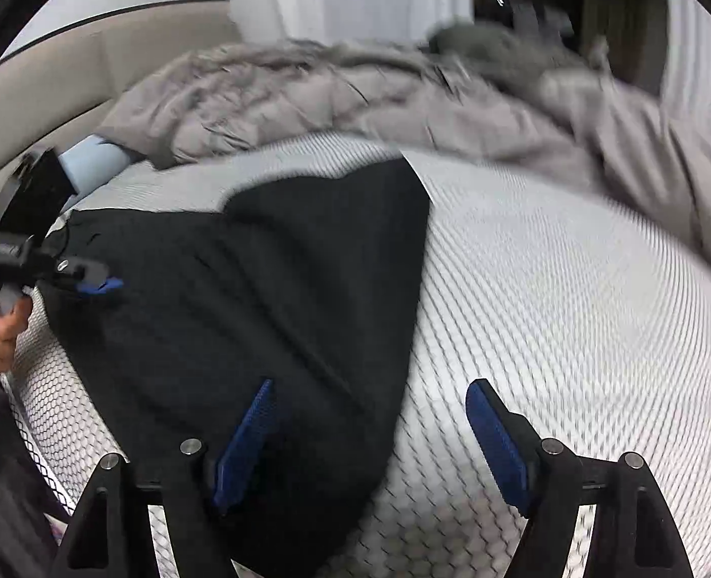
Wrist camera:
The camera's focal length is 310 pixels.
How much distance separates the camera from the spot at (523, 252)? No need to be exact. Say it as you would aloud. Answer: twenty-eight centimetres
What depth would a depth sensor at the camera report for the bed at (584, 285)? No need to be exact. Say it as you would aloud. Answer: twenty-four centimetres
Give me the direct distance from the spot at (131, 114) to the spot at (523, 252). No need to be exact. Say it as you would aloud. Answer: one hundred nine centimetres
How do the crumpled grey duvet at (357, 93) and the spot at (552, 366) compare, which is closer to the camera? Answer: the spot at (552, 366)
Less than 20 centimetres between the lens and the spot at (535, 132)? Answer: nope
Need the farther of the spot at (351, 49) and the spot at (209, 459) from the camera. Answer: the spot at (351, 49)
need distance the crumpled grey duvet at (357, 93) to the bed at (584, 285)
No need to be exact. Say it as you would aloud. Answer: fifty-nine centimetres
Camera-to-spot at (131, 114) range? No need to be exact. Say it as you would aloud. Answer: sixty-eight centimetres
